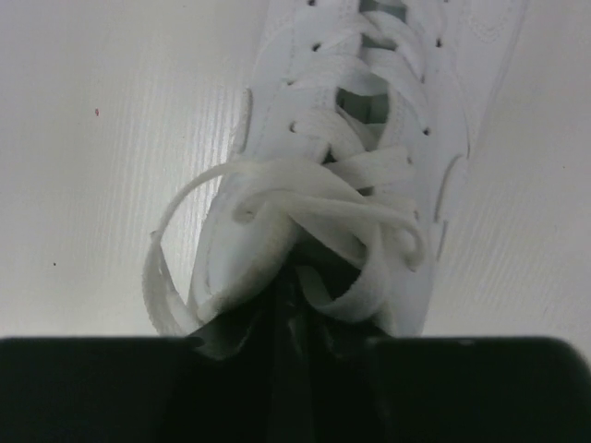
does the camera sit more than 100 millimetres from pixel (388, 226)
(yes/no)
no
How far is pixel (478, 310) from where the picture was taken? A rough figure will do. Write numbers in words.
one hundred eighty-nine millimetres
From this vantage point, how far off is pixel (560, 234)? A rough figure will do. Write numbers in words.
one hundred seventy-four millimetres
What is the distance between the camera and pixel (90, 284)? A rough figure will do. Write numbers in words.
two hundred twenty-one millimetres
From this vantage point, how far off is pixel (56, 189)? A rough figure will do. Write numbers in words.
two hundred nine millimetres
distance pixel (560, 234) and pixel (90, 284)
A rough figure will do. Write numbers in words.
two hundred sixty-three millimetres
